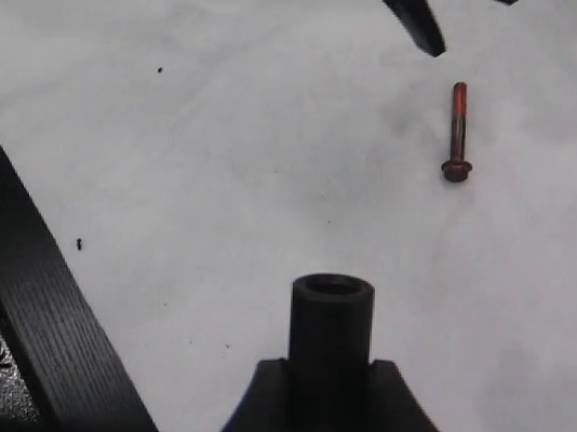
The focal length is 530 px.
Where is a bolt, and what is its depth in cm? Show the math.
Pixel: (455, 170)
Opposite edges: (457, 83), (457, 181)
Span in the image = 181 - 83 = 98 px
True span ≈ 7.1 cm
Distance from the camera = focal length * true span / span in the image = 530 * 7.1 / 98 = 38.4 cm
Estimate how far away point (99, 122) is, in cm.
37.4
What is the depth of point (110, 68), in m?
0.384
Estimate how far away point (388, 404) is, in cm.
9.6
